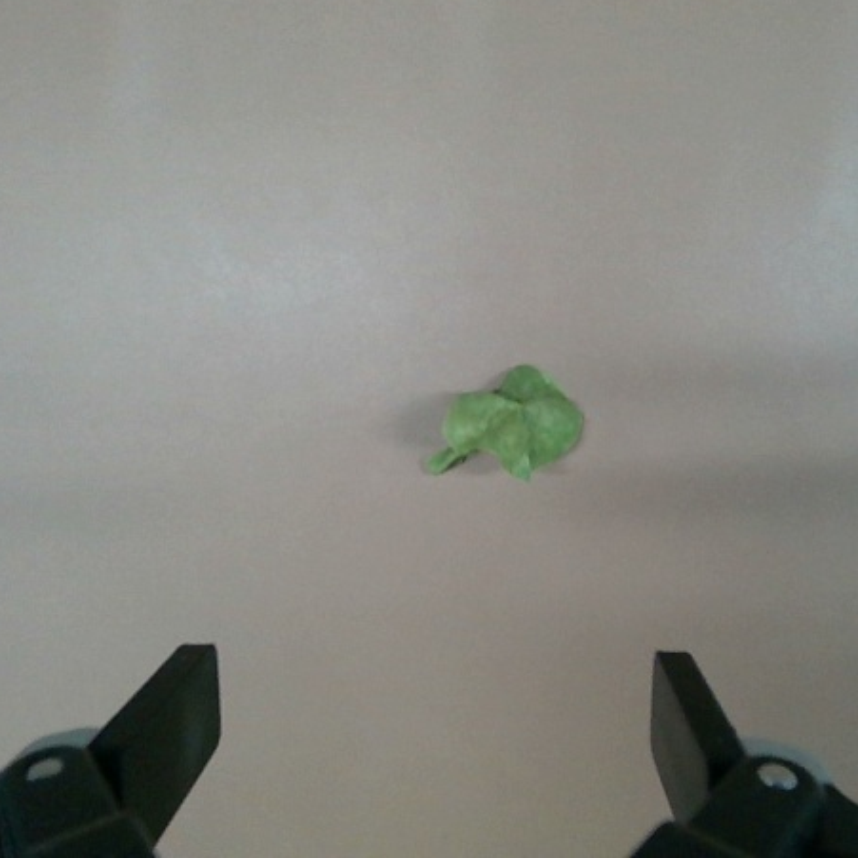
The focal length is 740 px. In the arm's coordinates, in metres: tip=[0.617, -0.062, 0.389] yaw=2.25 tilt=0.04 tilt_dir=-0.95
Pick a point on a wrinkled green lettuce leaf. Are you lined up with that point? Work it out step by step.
Wrinkled green lettuce leaf: pixel (522, 421)
Spot straight below the gripper: (490, 453)
Gap right in the image ≈ 0.023 m
Gap up in the image ≈ 0.022 m
Image right, in the arm's axes = (cos(yaw), sin(yaw)) = (cos(2.25), sin(2.25)) = (-0.628, 0.778)
Image up, in the arm's axes = (-sin(yaw), cos(yaw)) = (-0.778, -0.628)
Move = gap right · image right + gap up · image up = 0.023 · (-0.628, 0.778) + 0.022 · (-0.778, -0.628) = (-0.032, 0.004) m
New position = tip + move = (0.617, -0.062) + (-0.032, 0.004) = (0.585, -0.058) m
Distance to move = √((-0.032)² + 0.004²) = 0.032 m
Lined up (within 0.02 m)? 0.032 ≥ 0.02, so no
